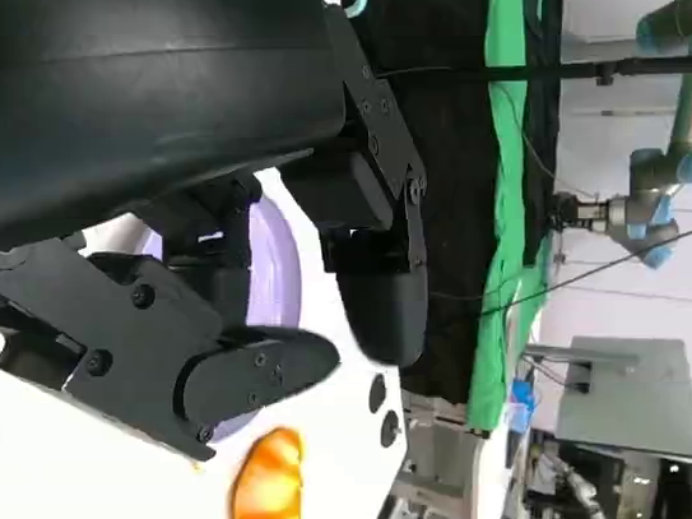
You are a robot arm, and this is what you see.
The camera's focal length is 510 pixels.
Question: Which one is deeper in the image, the spot at (28, 444) or the spot at (539, 14)?
Answer: spot at (539, 14)

Question: What is the true 3D distance from the spot at (654, 383) to the spot at (481, 83)? I need it in centimeters.
Answer: 99.4

Question: Checking: how far is the spot at (593, 214) from my camera right now? I need it in centimeters.
Answer: 127.2

Question: The spot at (316, 392) is how far from the camera? I need it in centimeters.
Answer: 55.8

Question: Please tell me the depth of the spot at (481, 83) as seen from the camera. I need it in centimeters.
Answer: 88.5

Question: what's the real distance the spot at (579, 385) to the spot at (316, 392)
I need it in centimeters.
Answer: 113.3

Question: Compute the depth of the spot at (579, 385) in camera coordinates. I need it in centimeters.
Answer: 142.2

Question: Find the distance between the spot at (654, 383) and the camera. I need it in centimeters.
Answer: 133.9

